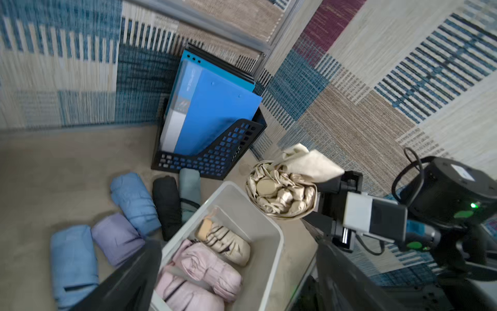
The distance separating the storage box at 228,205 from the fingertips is 42.1 cm.
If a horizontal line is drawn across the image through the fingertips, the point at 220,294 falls below it.
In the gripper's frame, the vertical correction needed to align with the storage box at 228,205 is 27.1 cm down.
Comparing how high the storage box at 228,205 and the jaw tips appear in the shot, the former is higher.
